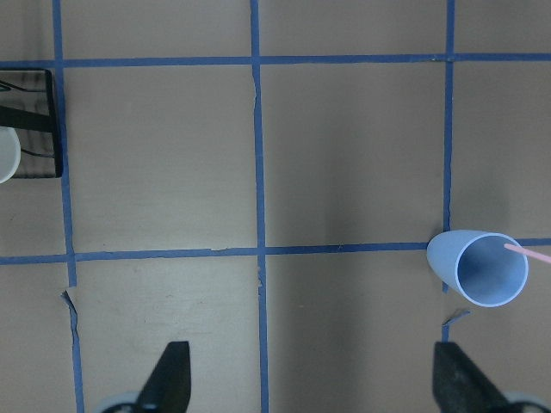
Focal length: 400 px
Right or left: which way to slide the gripper toward the blue cup at pixel (471,261)? -> Right.
How far forward along the gripper's pointing direction does the blue cup at pixel (471,261) sit relative to the gripper's fingertips? -> Approximately 13.6 in.
